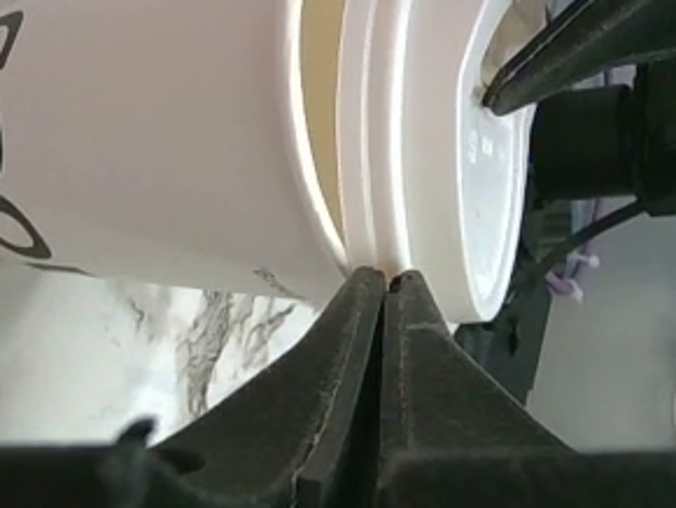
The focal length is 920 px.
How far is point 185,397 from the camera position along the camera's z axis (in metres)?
0.28

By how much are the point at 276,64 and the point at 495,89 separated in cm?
4.8

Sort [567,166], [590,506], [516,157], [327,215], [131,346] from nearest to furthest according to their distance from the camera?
[590,506]
[327,215]
[516,157]
[131,346]
[567,166]

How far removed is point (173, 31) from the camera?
6.12 inches

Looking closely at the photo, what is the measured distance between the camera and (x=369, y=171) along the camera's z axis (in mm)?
142

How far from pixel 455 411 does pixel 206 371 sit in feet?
0.68

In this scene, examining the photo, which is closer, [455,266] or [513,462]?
[513,462]

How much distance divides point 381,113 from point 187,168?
0.120ft

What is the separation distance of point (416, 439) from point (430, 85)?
3.01 inches

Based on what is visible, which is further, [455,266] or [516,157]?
[516,157]

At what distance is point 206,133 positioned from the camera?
15.1cm

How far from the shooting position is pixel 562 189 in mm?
488

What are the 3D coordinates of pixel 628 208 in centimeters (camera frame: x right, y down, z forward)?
(15.1, -2.4, 46.2)

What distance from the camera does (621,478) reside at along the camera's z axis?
33 mm

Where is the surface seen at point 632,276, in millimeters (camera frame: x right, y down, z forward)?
(236, 17, 715)

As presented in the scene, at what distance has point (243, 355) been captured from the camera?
0.998ft

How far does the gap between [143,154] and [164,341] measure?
0.396 feet

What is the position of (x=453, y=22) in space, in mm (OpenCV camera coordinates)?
(19, -38, 146)

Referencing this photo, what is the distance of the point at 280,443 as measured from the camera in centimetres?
8.1

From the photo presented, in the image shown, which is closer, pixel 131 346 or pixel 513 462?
pixel 513 462

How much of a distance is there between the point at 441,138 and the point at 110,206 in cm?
6.6

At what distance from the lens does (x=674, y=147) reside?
423mm

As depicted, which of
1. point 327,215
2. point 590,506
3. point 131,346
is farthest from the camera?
point 131,346
